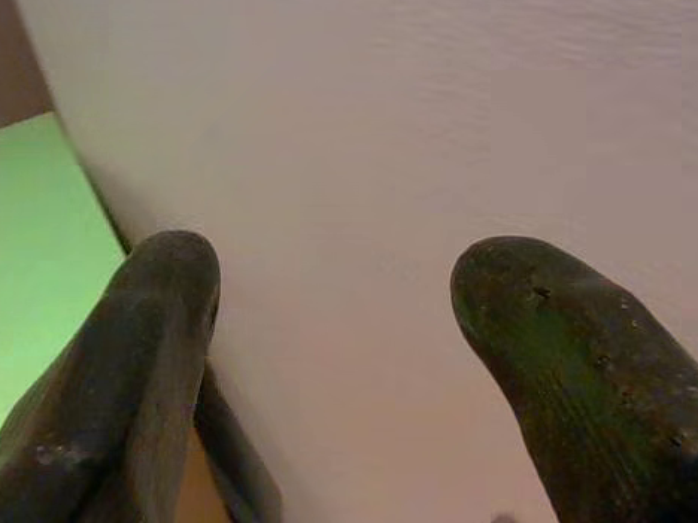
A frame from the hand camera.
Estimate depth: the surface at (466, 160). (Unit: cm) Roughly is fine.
19 cm from the camera.
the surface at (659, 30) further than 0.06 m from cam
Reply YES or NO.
YES.
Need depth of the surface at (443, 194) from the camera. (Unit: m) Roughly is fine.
That's 0.21 m.
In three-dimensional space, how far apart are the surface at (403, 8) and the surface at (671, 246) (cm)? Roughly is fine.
About 10 cm apart.
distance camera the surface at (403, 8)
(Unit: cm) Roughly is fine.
It's 18 cm away.
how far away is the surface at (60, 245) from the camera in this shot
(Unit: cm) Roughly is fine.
Maybe 49 cm.
